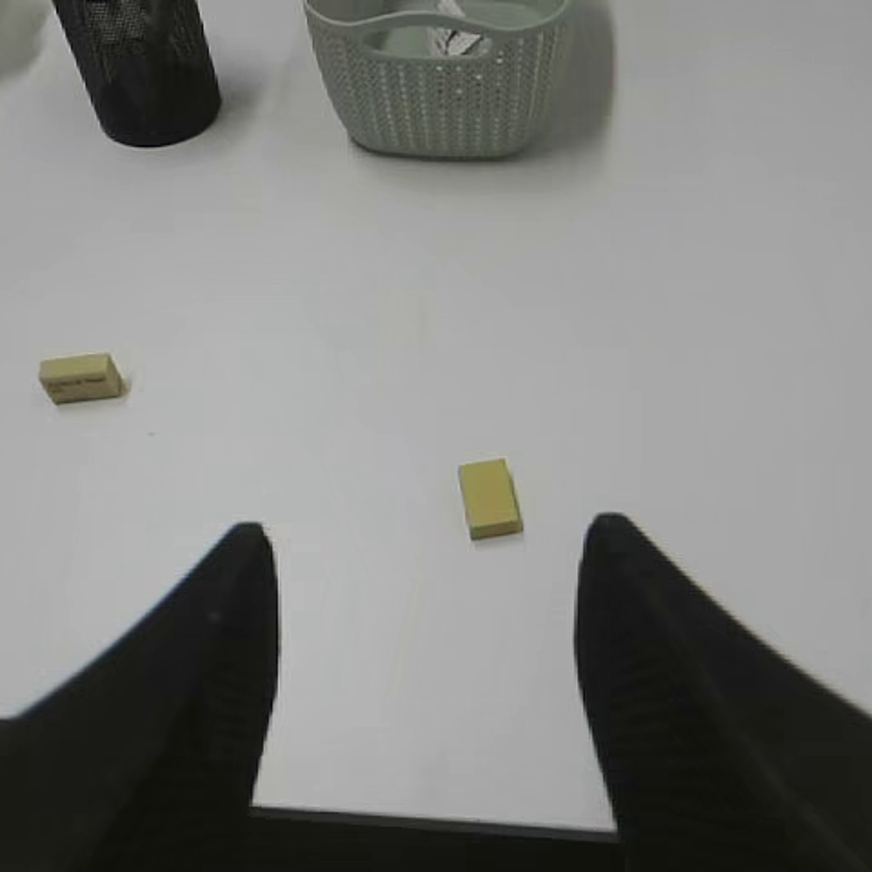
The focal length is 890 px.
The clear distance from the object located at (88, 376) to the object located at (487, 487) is 17.0 centimeters.
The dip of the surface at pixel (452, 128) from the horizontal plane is 83°.
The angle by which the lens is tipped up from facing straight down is 35°.
